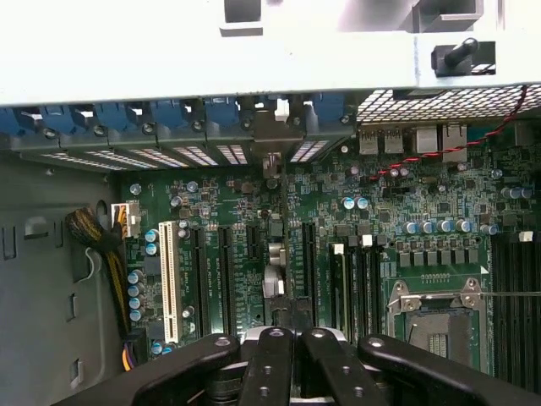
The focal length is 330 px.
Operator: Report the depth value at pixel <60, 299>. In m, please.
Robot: 0.177 meters
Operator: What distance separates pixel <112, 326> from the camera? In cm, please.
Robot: 23.4 centimeters
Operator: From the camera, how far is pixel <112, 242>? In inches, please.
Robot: 7.4 inches
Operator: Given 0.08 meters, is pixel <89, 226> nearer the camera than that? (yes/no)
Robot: no
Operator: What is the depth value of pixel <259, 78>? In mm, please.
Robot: 96 millimeters
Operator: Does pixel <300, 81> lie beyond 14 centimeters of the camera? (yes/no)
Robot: no
